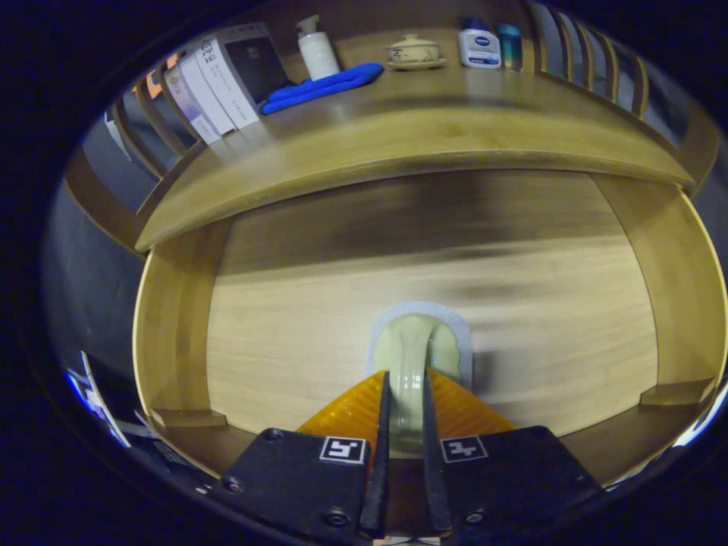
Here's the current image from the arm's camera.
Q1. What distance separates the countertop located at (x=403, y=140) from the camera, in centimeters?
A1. 11.1 cm

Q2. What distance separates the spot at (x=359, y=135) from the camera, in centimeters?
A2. 12.6 cm

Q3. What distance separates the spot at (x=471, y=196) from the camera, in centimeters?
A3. 22.1 cm

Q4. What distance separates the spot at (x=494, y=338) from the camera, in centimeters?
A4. 15.7 cm

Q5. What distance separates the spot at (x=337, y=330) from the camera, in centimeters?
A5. 19.7 cm

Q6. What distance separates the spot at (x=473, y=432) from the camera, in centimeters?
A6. 6.7 cm

